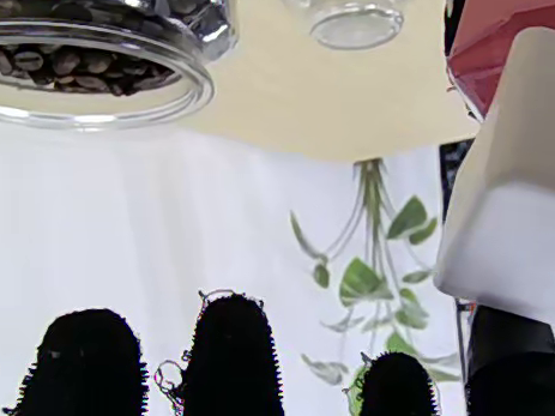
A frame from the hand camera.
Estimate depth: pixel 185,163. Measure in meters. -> 0.792
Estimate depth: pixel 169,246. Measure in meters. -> 0.732
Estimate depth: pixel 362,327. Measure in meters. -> 1.040
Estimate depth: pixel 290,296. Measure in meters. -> 0.895
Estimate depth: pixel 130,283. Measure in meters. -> 0.674
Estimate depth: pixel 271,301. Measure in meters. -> 0.852
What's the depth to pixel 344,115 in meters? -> 0.775
